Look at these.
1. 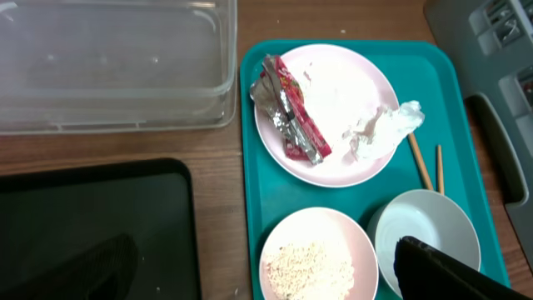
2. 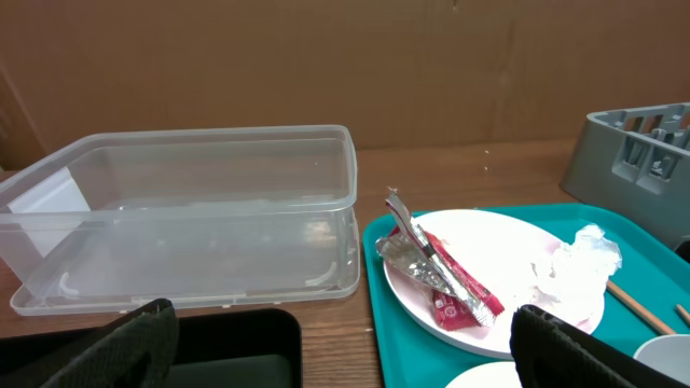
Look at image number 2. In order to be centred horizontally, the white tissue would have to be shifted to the left.
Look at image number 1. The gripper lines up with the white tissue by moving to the right.
